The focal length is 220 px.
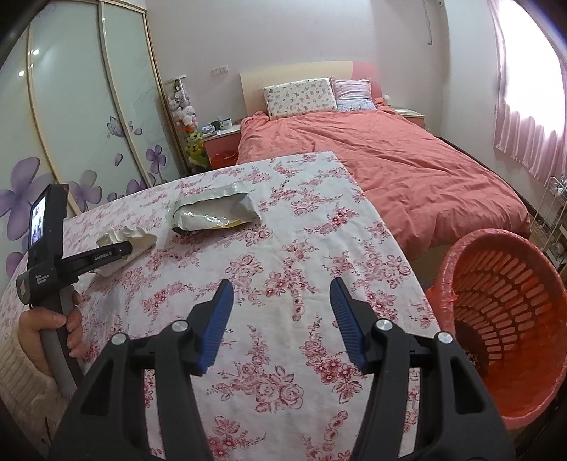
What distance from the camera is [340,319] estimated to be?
9.8cm

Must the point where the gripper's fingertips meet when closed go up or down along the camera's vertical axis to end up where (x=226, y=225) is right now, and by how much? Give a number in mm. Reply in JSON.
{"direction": "up", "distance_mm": 45}

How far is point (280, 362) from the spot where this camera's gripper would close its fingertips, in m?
0.066

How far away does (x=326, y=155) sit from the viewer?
0.416 meters

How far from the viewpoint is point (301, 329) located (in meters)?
0.165

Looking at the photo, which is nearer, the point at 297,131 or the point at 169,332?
the point at 169,332

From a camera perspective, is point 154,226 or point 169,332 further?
point 154,226

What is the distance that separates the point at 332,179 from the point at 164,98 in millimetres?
2415

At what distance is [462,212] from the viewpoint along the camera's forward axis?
0.572 m

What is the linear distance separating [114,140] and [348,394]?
184.7 centimetres

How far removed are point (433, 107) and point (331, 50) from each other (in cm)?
158.5

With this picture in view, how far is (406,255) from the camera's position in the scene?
585 mm

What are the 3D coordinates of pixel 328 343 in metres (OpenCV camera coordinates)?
(0.036, 0.087, 0.152)

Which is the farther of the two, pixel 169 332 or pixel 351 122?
pixel 351 122

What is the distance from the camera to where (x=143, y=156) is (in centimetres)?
152.6

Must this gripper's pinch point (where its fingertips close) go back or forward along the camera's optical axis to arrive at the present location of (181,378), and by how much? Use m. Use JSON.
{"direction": "back", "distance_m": 0.080}

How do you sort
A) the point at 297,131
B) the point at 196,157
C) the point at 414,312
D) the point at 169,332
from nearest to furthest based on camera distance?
the point at 169,332, the point at 414,312, the point at 297,131, the point at 196,157

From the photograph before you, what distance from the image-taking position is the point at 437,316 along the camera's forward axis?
0.505ft

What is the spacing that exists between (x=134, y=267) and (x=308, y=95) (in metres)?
2.099

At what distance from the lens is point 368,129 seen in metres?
1.356

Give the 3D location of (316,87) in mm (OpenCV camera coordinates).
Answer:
(335, -1404, 1771)

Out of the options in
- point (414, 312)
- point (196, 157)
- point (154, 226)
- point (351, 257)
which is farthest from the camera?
point (196, 157)

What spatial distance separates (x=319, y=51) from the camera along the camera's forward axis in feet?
5.548

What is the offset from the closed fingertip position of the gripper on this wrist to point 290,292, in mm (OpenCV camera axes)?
(6, 19, 65)

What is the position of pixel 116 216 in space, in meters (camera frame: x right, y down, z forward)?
(-0.368, -0.034, 0.379)

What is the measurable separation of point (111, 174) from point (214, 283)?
1.542 m

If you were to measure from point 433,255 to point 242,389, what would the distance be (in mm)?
713
